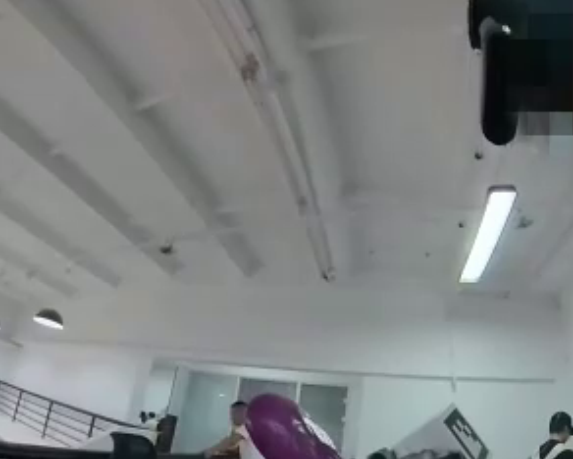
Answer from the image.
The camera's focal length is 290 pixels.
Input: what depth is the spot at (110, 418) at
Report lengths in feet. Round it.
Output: Approximately 11 ft
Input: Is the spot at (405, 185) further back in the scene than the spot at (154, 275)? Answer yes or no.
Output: No
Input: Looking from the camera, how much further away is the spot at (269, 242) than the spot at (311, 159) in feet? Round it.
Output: Approximately 4 ft
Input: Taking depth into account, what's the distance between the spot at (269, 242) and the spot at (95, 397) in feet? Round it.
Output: Approximately 13 ft
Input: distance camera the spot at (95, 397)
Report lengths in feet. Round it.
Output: Approximately 12 ft
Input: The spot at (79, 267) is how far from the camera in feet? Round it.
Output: Approximately 14 ft
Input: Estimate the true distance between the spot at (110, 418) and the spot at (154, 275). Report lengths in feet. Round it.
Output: Approximately 8 ft
